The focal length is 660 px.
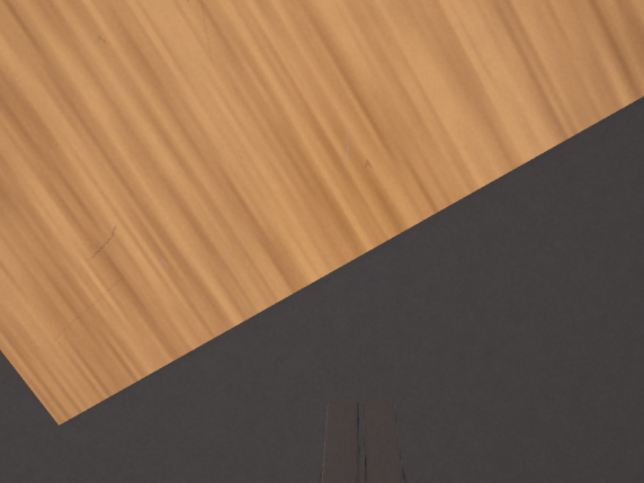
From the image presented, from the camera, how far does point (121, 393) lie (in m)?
0.16

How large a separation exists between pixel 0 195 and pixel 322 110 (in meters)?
0.07

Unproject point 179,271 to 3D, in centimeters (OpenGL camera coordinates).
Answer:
(-3.3, -0.7, -15.4)

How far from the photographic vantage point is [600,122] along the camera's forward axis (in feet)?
0.46

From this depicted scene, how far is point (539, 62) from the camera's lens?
0.14 metres

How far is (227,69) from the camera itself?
14.1 centimetres

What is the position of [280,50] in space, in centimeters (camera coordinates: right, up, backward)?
(-0.9, 4.0, -13.9)

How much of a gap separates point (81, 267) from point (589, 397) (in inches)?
4.85

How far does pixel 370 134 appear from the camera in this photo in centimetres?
14.3

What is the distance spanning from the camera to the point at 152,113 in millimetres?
144

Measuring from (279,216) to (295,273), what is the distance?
1.4 cm

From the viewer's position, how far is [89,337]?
0.16m

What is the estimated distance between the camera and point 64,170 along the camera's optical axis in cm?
14.9

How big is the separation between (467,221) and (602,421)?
0.06 metres

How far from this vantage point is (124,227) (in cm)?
15.2

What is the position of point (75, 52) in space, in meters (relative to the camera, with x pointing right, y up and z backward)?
(-0.052, 0.040, -0.142)
